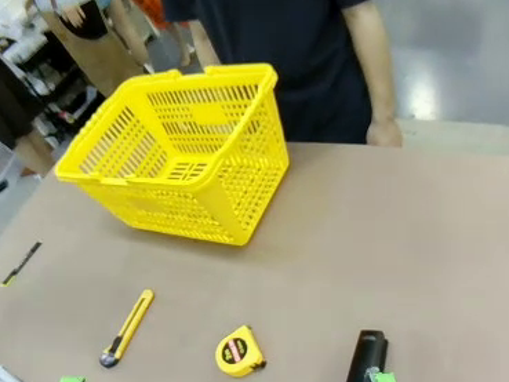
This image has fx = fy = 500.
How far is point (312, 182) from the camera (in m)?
0.818
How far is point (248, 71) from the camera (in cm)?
76.0
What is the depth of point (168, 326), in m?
0.763
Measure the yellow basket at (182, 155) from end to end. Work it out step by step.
Actual size ≈ 38.7 cm
Edge pixels: (65, 155), (287, 155)
Apparent size = 287 − 65 = 222 px
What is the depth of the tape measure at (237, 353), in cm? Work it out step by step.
Actual size ≈ 6.0 cm
Edge pixels: (217, 363), (257, 344)
Apparent size = √((257 − 217)² + (363 − 344)²) = 44 px
Depth = focal length × actual size ÷ apparent size = 500 × 6.0 ÷ 44 = 68.2 cm
